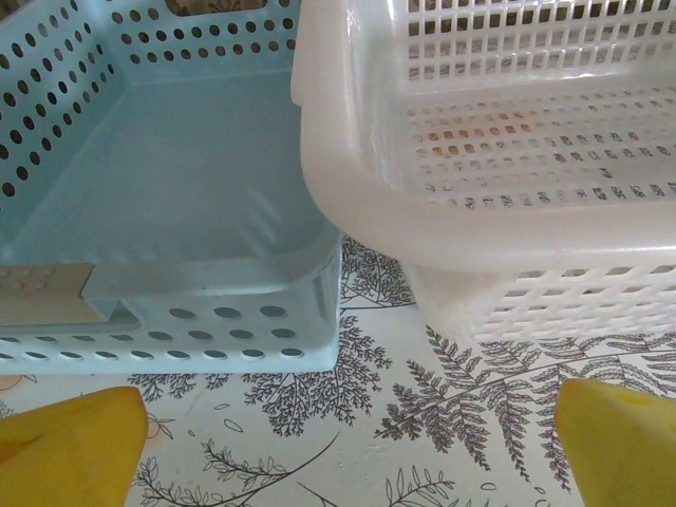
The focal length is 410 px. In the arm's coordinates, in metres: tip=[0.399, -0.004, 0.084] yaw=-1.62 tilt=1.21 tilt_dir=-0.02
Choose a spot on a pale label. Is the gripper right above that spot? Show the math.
Pale label: at (42, 293)
Going straight down, the gripper lands at: (365, 484)
Error right in the picture: about -0.077 m
Error up in the picture: about 0.026 m
Picture right, in the arm's axes = (cos(yaw), sin(yaw)) = (cos(-1.62), sin(-1.62)) = (-0.049, -0.999)
Picture up, in the arm's axes = (-sin(yaw), cos(yaw)) = (0.999, -0.049)
Move = error right * picture right + error up * picture up = -0.077 * (-0.049, -0.999) + 0.026 * (0.999, -0.049) = (0.030, 0.076) m
Goal = tip + move = (0.399, -0.004) + (0.030, 0.076) = (0.429, 0.072) m
Distance to move = sqrt(0.030^2 + 0.076^2) = 0.082 m
Lined up (within 0.02 m)? 0.082 >= 0.02, so no
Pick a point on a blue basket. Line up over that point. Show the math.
Blue basket: at (212, 190)
Going straight down, the gripper lands at: (365, 484)
Error right in the picture: about -0.085 m
Error up in the picture: about 0.161 m
Picture right, in the arm's axes = (cos(yaw), sin(yaw)) = (cos(-1.62), sin(-1.62)) = (-0.049, -0.999)
Picture up, in the arm's axes = (-sin(yaw), cos(yaw)) = (0.999, -0.049)
Move = error right * picture right + error up * picture up = -0.085 * (-0.049, -0.999) + 0.161 * (0.999, -0.049) = (0.165, 0.077) m
Goal = tip + move = (0.399, -0.004) + (0.165, 0.077) = (0.564, 0.073) m
Distance to move = sqrt(0.165^2 + 0.077^2) = 0.182 m
Lined up before moving (within 0.02 m)? 0.182 >= 0.02, so no
